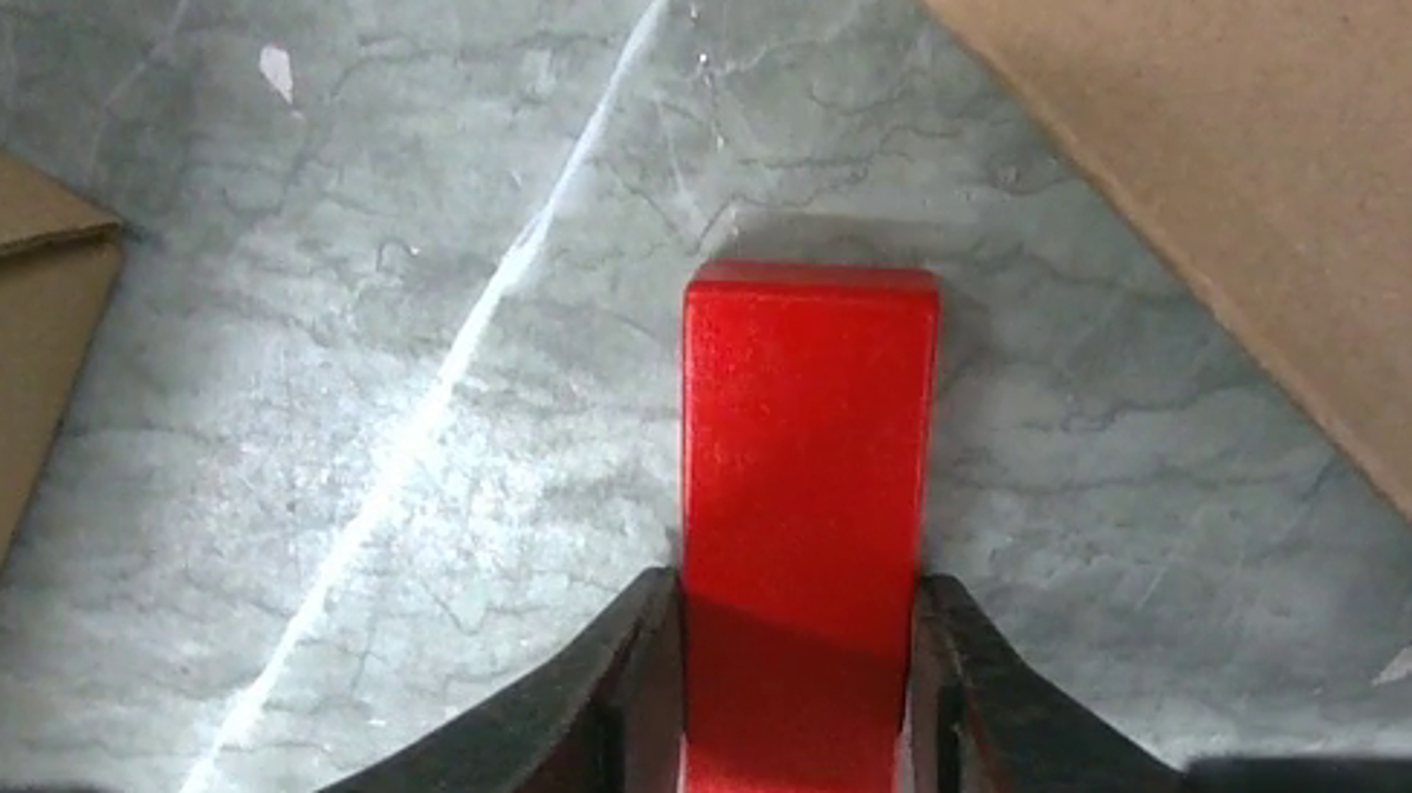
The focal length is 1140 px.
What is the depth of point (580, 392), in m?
0.143
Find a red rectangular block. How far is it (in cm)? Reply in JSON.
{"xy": [811, 363], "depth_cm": 12.7}
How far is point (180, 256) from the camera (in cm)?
13.8
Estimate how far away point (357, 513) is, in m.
0.150
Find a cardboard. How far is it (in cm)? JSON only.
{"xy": [1390, 39], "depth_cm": 7.0}
